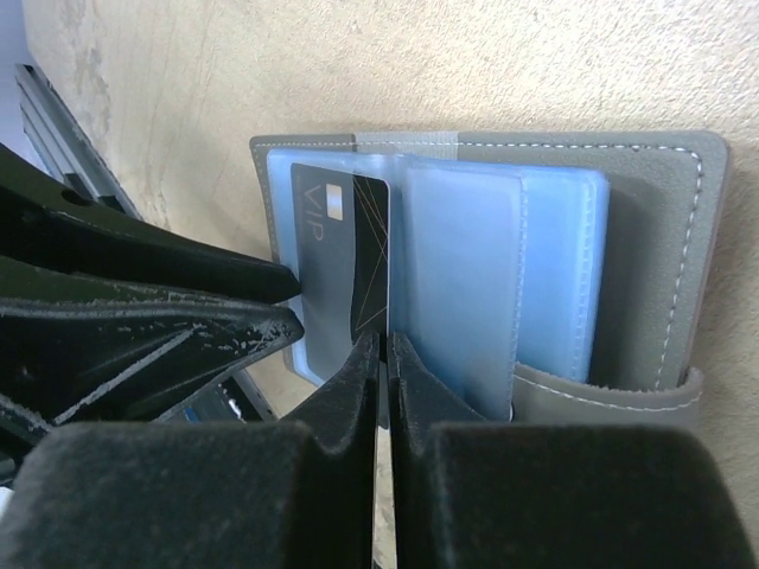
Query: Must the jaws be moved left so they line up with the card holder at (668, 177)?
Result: No.
